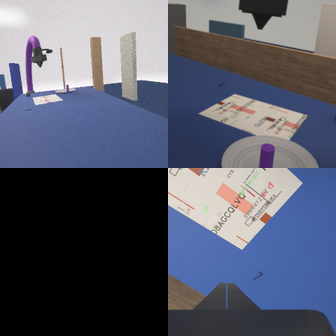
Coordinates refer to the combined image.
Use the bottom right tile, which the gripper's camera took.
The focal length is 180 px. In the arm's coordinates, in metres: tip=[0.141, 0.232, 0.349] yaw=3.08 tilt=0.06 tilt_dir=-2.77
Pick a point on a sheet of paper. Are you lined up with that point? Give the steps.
Sheet of paper: pixel (222, 196)
Going straight down, the gripper lands at: (219, 197)
Offset right in the picture ≈ 0.005 m
Offset up in the picture ≈ 0.002 m
Picture right, in the arm's axes = (cos(yaw), sin(yaw)) = (cos(3.08), sin(3.08)) = (-0.998, 0.062)
Picture up, in the arm's axes = (-sin(yaw), cos(yaw)) = (-0.062, -0.998)
Move = offset right · picture right + offset up · picture up = 0.005 · (-0.998, 0.062) + 0.002 · (-0.062, -0.998) = (-0.005, -0.002) m
New position = tip + move = (0.141, 0.232) + (-0.005, -0.002) = (0.136, 0.230) m
Distance to move = √((-0.005)² + (-0.002)²) = 0.005 m
Lined up (within 0.02 m)? 0.005 < 0.02, so yes
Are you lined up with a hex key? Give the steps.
Hex key: pixel (258, 276)
Going straight down, the gripper lands at: (219, 197)
Offset right in the picture ≈ 0.111 m
Offset up in the picture ≈ -0.238 m
Picture right, in the arm's axes = (cos(yaw), sin(yaw)) = (cos(3.08), sin(3.08)) = (-0.998, 0.062)
Picture up, in the arm's axes = (-sin(yaw), cos(yaw)) = (-0.062, -0.998)
Move = offset right · picture right + offset up · picture up = 0.111 · (-0.998, 0.062) + (-0.238) · (-0.062, -0.998) = (-0.096, 0.244) m
New position = tip + move = (0.141, 0.232) + (-0.096, 0.244) = (0.045, 0.476) m
Distance to move = √((-0.096)² + 0.244²) = 0.262 m
Lined up (within 0.02 m)? 0.262 ≥ 0.02, so no
